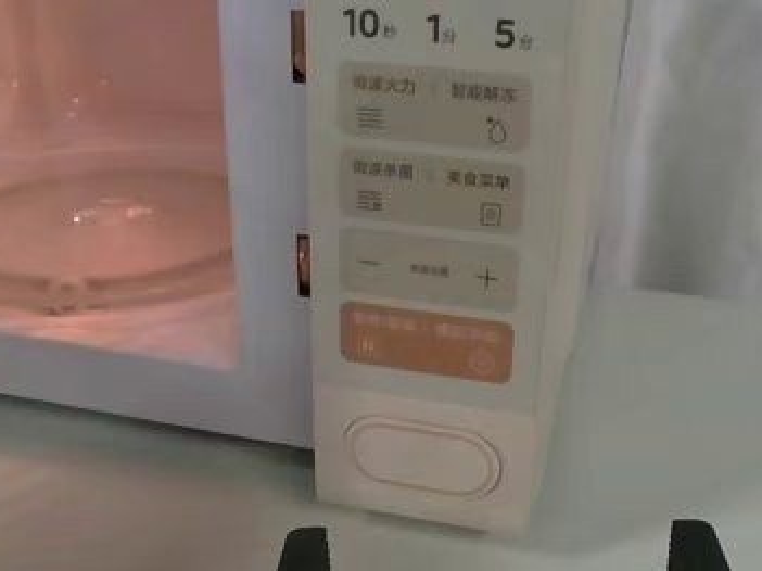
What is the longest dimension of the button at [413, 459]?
about 0.056 m
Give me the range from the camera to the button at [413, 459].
about 0.305 m
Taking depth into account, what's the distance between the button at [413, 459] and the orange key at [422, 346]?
about 0.046 m
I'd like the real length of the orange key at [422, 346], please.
about 0.059 m
